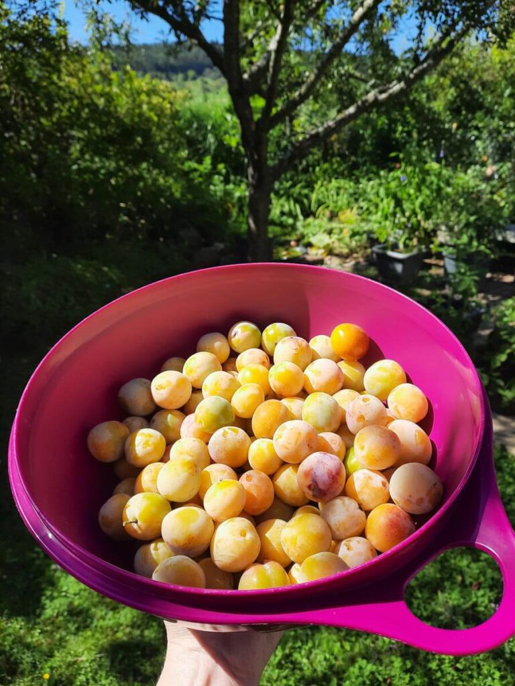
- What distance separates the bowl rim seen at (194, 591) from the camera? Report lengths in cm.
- About 34.2 cm.
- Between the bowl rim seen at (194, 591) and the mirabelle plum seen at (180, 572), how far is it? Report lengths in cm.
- About 3.5 cm.
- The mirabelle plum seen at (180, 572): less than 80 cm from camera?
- Yes.
